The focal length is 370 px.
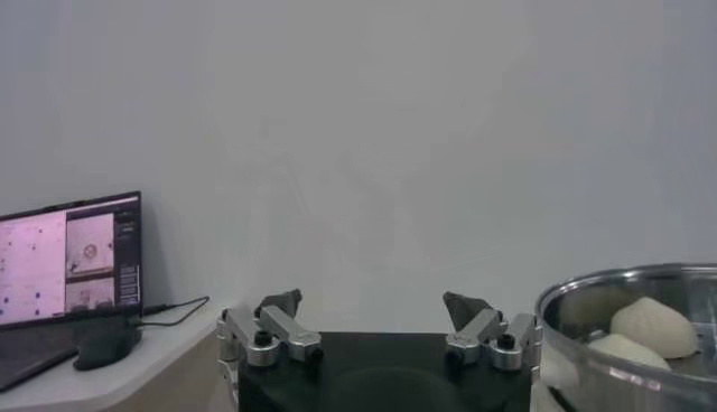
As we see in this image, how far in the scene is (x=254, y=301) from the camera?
2.452ft

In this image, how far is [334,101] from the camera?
0.712 meters

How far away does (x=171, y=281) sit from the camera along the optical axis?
0.775 m

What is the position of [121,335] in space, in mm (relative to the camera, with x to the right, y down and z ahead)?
(-345, 184, 527)

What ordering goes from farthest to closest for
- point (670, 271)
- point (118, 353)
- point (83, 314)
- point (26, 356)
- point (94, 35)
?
point (94, 35)
point (83, 314)
point (26, 356)
point (118, 353)
point (670, 271)

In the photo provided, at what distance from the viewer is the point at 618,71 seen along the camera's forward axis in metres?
0.624

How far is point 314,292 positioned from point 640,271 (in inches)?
20.72

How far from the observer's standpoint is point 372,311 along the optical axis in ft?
2.334

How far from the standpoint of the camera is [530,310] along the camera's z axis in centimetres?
66.4

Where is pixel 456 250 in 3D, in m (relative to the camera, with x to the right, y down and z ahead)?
(0.178, 0.079, 0.682)

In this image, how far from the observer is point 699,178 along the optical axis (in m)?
0.610

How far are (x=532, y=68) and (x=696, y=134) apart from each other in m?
0.286

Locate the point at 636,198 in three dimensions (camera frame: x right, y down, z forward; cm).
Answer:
(47.6, -1.5, 62.7)

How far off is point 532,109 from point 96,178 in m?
0.901

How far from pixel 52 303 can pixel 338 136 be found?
26.56 inches

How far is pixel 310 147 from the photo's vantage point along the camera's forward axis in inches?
28.43

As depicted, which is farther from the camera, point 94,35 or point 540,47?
point 94,35

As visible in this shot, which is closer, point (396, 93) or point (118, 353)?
point (118, 353)

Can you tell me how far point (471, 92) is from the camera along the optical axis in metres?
0.669

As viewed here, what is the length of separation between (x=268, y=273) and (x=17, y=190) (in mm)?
621

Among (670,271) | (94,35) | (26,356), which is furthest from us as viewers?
(94,35)

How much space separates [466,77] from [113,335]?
703 millimetres

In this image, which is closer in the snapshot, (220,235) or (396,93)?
(396,93)
